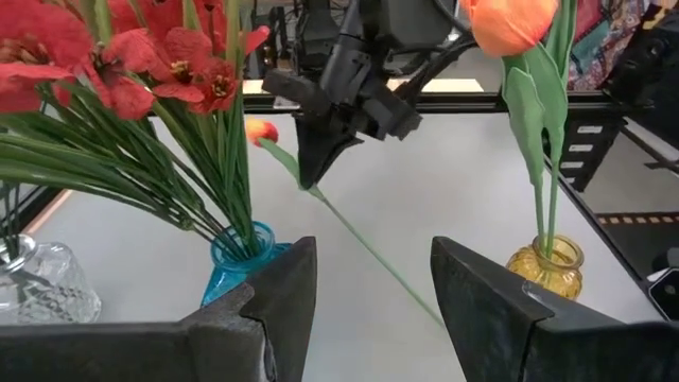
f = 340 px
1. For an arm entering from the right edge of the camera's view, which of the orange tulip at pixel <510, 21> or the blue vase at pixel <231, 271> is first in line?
the orange tulip
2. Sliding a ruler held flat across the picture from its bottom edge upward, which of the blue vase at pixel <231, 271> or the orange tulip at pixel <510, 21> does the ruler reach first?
the blue vase
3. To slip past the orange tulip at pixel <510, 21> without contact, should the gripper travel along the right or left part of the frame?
left
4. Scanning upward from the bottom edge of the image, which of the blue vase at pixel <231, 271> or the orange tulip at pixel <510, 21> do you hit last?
the orange tulip
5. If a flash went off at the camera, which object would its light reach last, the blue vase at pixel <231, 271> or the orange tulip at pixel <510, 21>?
the blue vase
